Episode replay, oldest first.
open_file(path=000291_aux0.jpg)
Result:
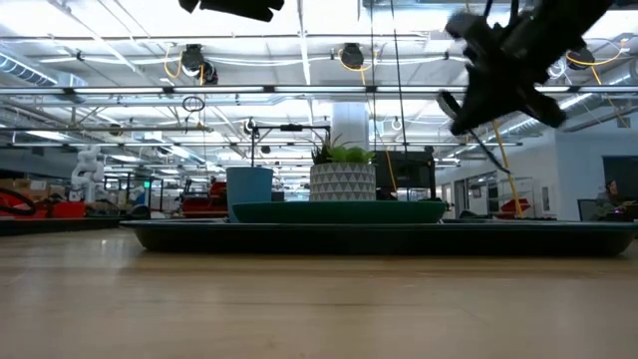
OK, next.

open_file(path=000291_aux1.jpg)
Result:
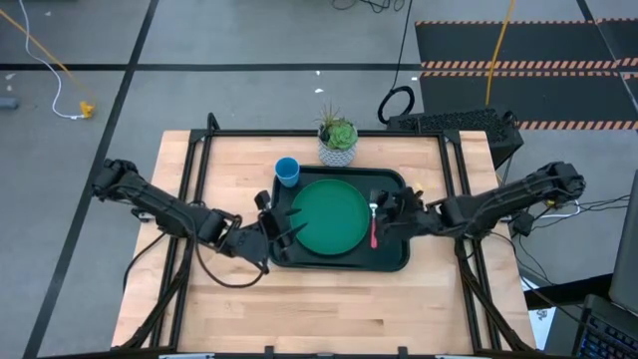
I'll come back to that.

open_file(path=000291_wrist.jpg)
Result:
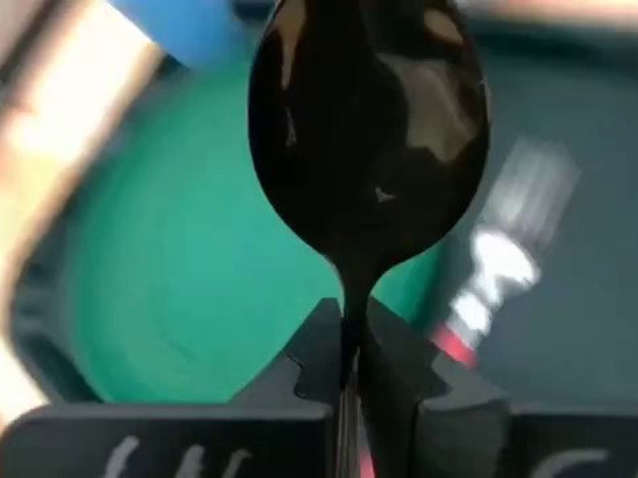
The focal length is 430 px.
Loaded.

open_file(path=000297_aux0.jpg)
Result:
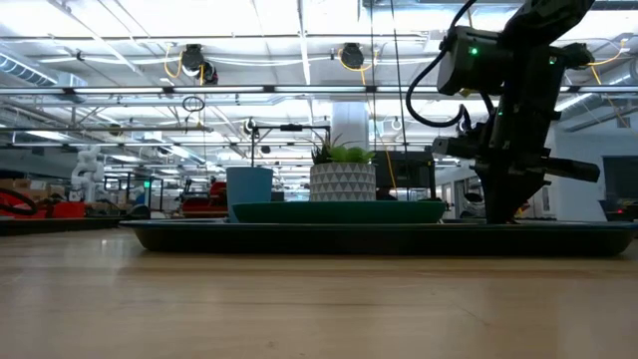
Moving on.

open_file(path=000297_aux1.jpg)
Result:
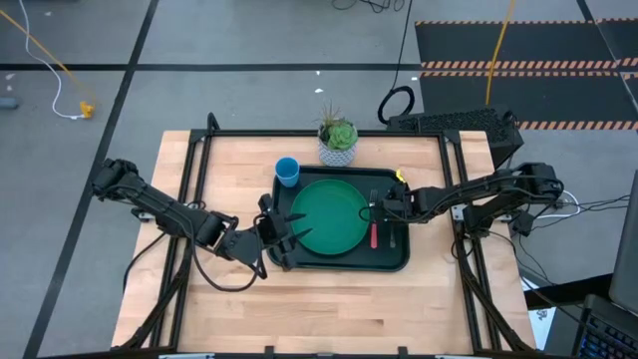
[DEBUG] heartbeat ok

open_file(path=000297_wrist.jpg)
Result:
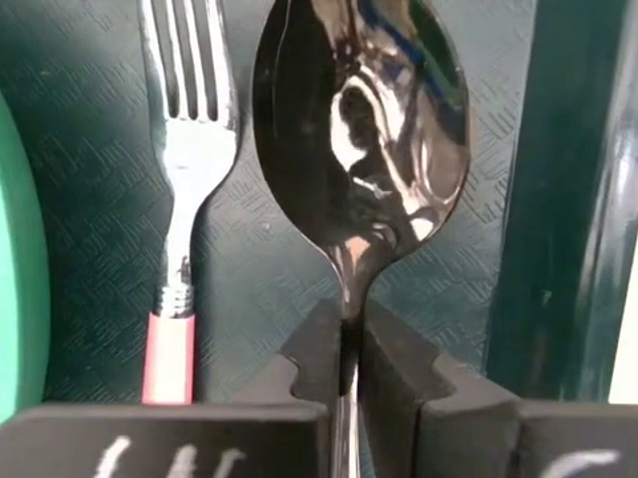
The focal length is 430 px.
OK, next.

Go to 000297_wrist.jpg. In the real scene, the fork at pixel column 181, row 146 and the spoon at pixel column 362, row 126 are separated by 52 mm, point to point.
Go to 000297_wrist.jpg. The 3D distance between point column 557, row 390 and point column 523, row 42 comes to 86 mm.
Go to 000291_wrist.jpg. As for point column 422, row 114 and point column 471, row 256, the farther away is point column 471, row 256.
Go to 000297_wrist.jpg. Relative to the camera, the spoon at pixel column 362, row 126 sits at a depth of 92 mm.
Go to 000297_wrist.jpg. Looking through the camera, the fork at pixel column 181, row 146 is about 115 mm away.
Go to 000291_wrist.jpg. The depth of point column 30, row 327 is 331 mm.
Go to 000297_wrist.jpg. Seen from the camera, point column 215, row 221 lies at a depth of 121 mm.
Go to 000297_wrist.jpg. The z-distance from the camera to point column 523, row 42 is 107 mm.
